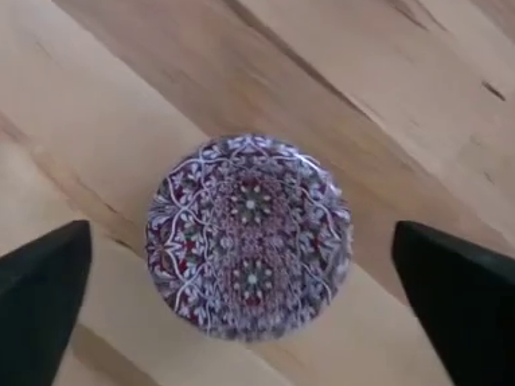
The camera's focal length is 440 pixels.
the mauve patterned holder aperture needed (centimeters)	5.8
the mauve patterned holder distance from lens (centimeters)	12.4
